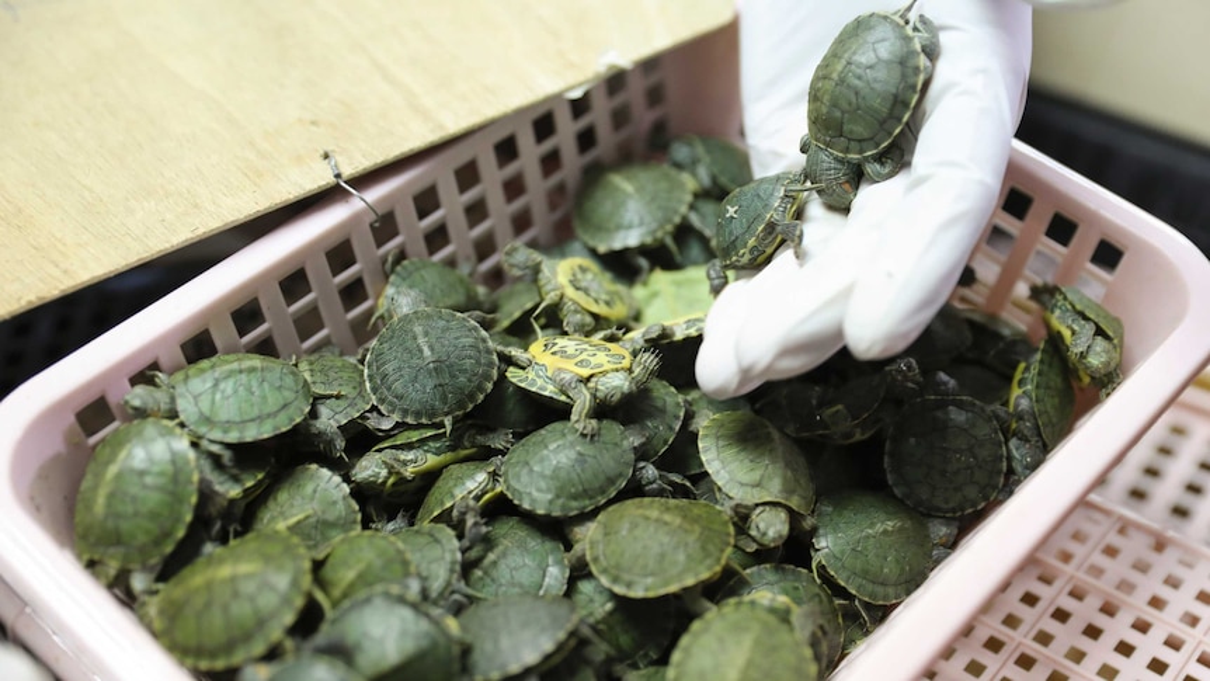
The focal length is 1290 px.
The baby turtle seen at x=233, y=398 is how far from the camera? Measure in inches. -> 13in
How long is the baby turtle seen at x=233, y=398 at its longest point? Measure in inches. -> 2in
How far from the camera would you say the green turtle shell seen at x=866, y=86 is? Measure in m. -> 0.33m
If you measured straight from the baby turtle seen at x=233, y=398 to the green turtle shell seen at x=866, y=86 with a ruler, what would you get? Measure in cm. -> 19cm
